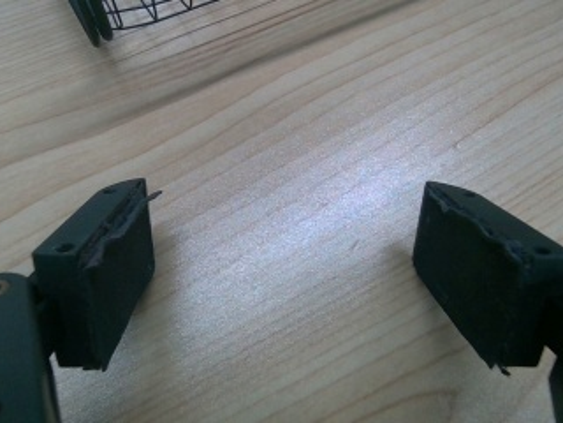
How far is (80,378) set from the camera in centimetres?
9.0

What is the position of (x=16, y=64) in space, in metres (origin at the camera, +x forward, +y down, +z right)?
(0.130, -0.053, -0.095)

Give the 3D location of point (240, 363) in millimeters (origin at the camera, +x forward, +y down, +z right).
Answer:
(95, 38, -10)

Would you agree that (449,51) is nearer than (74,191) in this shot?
No

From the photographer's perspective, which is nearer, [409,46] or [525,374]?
[525,374]

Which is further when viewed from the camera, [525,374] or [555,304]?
[525,374]

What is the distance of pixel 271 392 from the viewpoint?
0.304ft

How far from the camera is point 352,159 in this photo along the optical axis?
122 mm

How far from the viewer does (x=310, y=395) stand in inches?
3.65

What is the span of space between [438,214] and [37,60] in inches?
5.56

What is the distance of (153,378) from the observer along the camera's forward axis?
9.2 cm

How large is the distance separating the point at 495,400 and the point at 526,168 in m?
0.071

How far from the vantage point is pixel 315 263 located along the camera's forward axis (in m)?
0.107

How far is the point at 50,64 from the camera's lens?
0.430ft

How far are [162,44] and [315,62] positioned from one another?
57mm

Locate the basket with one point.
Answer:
(125,13)

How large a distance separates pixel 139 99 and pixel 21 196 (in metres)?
0.048

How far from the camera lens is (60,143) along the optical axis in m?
0.118
